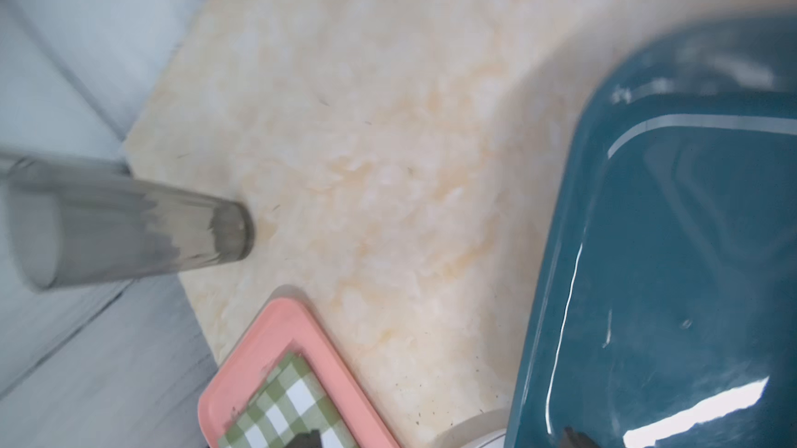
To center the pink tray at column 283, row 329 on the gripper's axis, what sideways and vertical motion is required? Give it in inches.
Left by 5.5 in and down by 4.0 in
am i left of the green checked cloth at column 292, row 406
No
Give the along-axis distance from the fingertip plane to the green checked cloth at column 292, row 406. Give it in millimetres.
About 132 mm
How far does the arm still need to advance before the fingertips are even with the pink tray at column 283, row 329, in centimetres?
About 17.8 cm
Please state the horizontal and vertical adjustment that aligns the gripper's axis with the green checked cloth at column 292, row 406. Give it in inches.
Left by 4.8 in and down by 5.8 in
